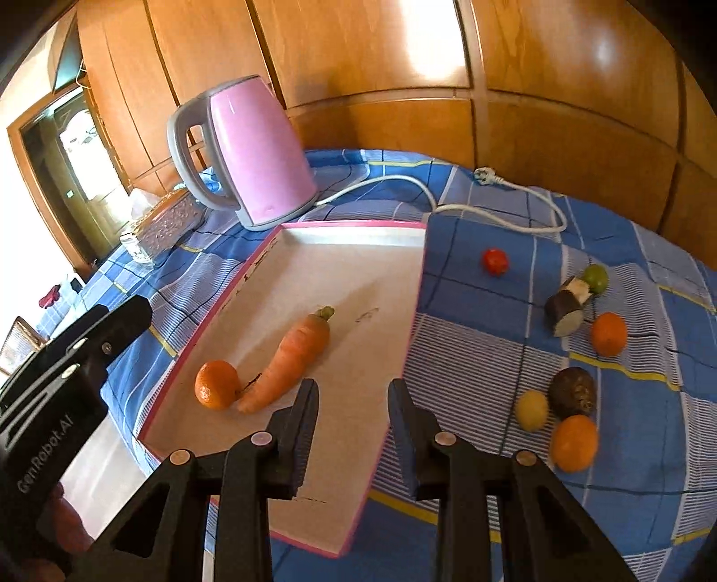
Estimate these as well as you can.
Question: To crop the carrot out of this picture while leaving the yellowish fruit @ 531,407 in, which edge, right or left, should the crop come from?
A: right
B: left
Answer: B

Question: After rotating the image a quarter turn to the left, would the carrot sit above or below the yellowish fruit @ 531,407?
A: below
B: above
Answer: A

Question: In top-left-origin pixel coordinates, would checking whether the y of the small red tomato @ 496,263 is below the y of the yellowish fruit @ 531,407 numerically return true?
A: no
B: yes
Answer: B

Question: To approach the small red tomato @ 496,263 from the side facing the round orange fruit @ 218,387, do I come in from the right or left, in the camera view?
A: left
B: right
Answer: A

Question: If fog creeps into the image from the bottom edge, which of the small red tomato @ 496,263 or the yellowish fruit @ 531,407 is swallowed first?
A: the small red tomato
B: the yellowish fruit
Answer: B

Question: To slide the round orange fruit @ 218,387 away from the small red tomato @ 496,263, which way do I push it, right or left, from the camera's view?
A: right
B: left
Answer: B

